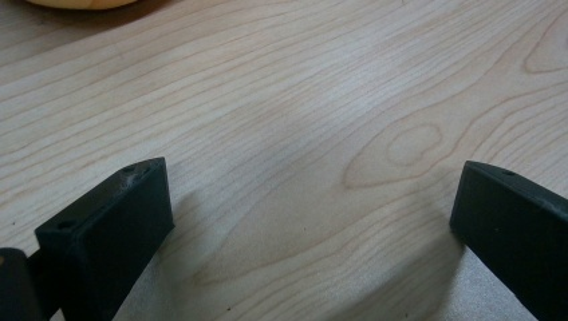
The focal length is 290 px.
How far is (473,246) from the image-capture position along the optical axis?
79mm

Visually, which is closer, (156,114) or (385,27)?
(156,114)

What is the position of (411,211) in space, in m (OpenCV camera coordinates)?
(0.043, 0.017, 0.098)

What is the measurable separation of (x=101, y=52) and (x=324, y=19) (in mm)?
103

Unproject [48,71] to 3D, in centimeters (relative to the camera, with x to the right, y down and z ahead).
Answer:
(-10.1, -3.9, 12.4)

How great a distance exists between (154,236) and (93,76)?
0.087 meters

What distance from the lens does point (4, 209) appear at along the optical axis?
0.098 metres

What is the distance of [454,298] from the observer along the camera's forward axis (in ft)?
0.285

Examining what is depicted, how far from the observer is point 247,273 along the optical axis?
0.090 metres

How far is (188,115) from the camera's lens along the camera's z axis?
114 millimetres

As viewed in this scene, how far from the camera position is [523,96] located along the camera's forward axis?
0.119 m

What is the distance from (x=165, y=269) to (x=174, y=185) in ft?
0.092

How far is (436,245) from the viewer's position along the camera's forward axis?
0.093m

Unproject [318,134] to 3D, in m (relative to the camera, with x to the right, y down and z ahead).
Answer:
(0.013, -0.010, 0.111)

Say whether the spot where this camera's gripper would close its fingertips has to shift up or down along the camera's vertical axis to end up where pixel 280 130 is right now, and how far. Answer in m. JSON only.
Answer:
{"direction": "up", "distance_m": 0.019}

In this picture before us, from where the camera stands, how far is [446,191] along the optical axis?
10.1cm

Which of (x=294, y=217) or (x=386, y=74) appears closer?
(x=294, y=217)

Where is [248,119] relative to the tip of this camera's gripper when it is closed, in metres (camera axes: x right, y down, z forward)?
(-0.023, -0.023, 0.000)

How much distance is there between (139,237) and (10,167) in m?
0.075

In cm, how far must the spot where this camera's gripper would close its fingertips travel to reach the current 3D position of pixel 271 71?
4.9

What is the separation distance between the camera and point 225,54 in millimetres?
128

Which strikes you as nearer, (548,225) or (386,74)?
(548,225)

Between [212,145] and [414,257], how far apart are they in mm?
79

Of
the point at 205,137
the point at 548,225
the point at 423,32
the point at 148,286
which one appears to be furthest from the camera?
the point at 423,32

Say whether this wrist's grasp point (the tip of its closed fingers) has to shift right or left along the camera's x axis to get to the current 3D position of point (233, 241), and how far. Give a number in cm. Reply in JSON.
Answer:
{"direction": "left", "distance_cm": 2.6}

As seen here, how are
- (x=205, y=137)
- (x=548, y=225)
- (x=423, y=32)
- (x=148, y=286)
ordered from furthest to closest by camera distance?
(x=423, y=32) > (x=205, y=137) > (x=148, y=286) > (x=548, y=225)
